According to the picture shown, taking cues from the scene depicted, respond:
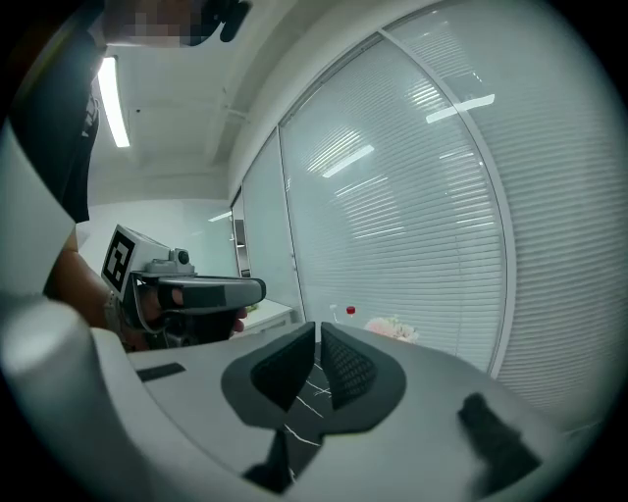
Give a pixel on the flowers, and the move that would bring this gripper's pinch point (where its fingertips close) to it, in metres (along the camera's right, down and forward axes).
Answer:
(394,326), offset (0.160, 0.097, 0.141)

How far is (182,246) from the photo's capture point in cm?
211.8

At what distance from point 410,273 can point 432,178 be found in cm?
36.9

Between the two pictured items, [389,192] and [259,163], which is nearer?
[389,192]

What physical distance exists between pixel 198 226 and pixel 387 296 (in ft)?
10.099

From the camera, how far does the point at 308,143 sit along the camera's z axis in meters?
0.876

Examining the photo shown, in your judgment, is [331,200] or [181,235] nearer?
[331,200]

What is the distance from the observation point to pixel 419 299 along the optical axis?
50.6cm

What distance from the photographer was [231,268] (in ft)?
8.461

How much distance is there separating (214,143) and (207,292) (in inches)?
131.07

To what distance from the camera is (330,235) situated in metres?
0.823

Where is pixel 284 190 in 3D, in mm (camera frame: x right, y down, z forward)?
(-250, -464, 1110)

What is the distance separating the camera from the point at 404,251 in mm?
542

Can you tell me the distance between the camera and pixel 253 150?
1.566 meters

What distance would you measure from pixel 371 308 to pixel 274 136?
1615 millimetres

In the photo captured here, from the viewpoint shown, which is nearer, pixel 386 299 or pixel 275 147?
pixel 386 299

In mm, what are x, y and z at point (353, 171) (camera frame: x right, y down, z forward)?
(187, -387, 669)

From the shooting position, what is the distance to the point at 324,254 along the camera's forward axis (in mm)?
872
